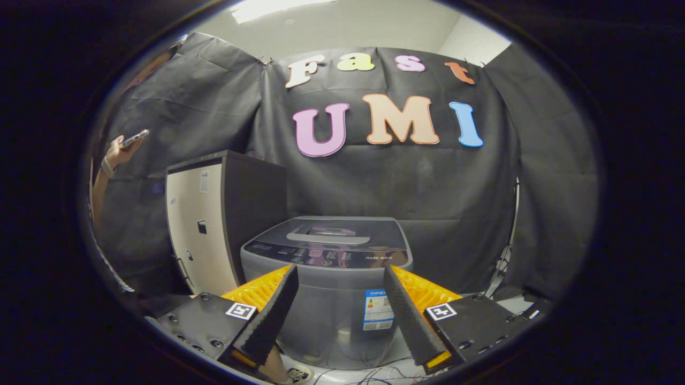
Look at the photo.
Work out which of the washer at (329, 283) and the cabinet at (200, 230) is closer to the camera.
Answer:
The washer.
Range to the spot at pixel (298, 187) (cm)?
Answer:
76.1 centimeters.
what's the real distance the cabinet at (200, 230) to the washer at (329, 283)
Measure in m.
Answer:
0.318 meters.
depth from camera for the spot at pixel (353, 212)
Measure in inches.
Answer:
28.3 inches.
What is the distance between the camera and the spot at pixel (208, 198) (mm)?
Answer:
283 millimeters.
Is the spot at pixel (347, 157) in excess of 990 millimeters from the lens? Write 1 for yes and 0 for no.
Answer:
0
